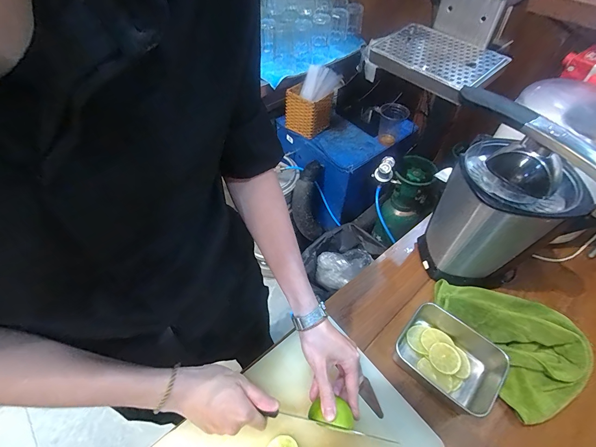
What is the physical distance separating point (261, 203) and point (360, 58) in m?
0.962

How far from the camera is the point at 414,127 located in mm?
1127

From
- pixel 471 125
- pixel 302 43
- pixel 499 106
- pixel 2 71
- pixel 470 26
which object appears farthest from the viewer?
pixel 302 43

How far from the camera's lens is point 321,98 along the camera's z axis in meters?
1.036

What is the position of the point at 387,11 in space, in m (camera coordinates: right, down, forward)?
(0.312, -0.738, 1.048)

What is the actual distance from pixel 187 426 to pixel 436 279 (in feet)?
1.538

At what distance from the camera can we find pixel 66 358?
11.87 inches

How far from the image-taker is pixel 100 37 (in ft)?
0.465

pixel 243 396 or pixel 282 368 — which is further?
pixel 282 368

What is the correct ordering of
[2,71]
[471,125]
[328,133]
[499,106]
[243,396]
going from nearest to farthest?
[2,71] < [243,396] < [499,106] < [471,125] < [328,133]

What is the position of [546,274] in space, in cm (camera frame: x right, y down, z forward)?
(48.7, 10.1, 59.0)

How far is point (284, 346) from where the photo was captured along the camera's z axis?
46.3 centimetres

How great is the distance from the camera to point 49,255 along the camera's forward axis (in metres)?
0.221

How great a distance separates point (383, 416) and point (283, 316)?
0.927 metres

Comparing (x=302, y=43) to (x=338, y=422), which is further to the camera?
(x=302, y=43)

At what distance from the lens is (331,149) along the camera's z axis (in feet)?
3.544

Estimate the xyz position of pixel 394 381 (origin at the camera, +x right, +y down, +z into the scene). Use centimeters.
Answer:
(15.0, 24.5, 46.9)

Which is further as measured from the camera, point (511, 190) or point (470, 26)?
point (470, 26)

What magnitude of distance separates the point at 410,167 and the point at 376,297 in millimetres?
620

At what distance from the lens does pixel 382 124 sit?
107.0 cm

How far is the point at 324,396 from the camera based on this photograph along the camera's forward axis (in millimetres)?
385

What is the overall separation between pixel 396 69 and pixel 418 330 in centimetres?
52.1

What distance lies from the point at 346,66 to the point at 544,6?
619 millimetres
